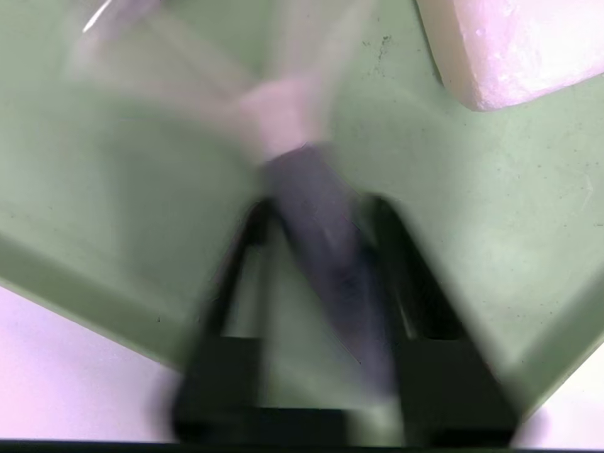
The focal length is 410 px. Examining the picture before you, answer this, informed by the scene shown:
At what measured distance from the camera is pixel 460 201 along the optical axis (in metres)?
0.127

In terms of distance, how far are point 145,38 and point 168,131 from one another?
0.97 inches

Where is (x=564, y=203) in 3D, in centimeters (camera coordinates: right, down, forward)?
(8.1, -0.7, 13.0)

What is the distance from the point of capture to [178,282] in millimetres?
130

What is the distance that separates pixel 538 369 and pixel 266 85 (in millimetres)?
132

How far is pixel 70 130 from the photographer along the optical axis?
0.369 ft

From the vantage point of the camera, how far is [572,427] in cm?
16.3

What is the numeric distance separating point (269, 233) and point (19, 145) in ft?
0.251

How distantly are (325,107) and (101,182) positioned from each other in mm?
69

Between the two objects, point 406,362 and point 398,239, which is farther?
point 398,239

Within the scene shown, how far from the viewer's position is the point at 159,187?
0.392 ft

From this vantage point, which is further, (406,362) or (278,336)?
(278,336)

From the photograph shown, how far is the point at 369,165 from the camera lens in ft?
0.400

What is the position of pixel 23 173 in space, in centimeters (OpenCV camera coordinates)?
(-8.2, -1.5, 11.6)

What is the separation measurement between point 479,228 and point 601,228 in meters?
0.040

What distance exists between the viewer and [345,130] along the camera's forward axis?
0.387 feet

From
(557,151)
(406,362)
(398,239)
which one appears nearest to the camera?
(406,362)

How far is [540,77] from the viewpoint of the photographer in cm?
9.3

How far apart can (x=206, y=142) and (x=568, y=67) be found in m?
0.090

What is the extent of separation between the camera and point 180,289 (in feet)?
0.429

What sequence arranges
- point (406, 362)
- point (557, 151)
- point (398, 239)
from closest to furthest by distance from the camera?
1. point (406, 362)
2. point (398, 239)
3. point (557, 151)

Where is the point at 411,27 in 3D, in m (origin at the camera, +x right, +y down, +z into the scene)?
(0.029, -0.053, 0.111)

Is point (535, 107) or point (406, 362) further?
point (535, 107)
